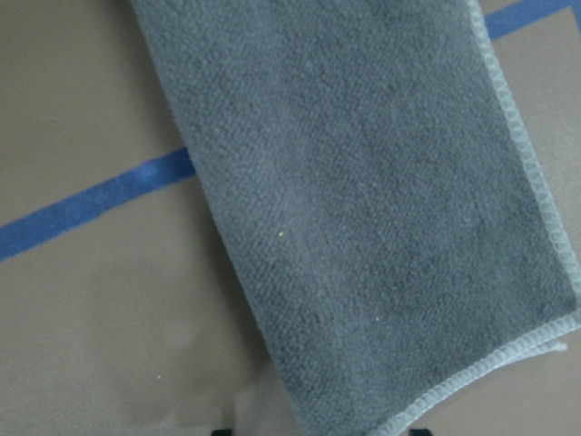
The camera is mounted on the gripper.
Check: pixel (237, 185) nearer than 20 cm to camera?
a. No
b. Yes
b.
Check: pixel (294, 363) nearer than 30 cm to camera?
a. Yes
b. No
a.
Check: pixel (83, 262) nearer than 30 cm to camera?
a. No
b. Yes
b.
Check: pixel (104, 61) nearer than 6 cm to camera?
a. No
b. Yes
a.
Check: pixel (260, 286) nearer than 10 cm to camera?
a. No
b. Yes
a.
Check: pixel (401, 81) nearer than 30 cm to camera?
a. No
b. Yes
b.
